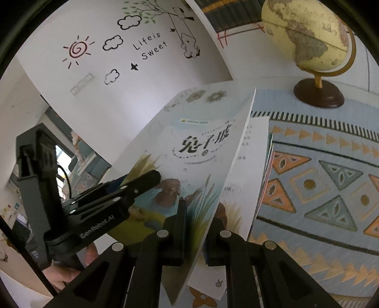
Measure how far the surface at (70, 121) and the white page located at (251, 152) are from each other. Report lengths in mm. ~1400 millimeters
Now find how far the surface at (153, 205) is from the surface at (277, 68). Report lengths in mm. ~485 millimeters
What distance is the surface at (277, 68) from the camera at? Report lengths in mm. ~307 millimeters
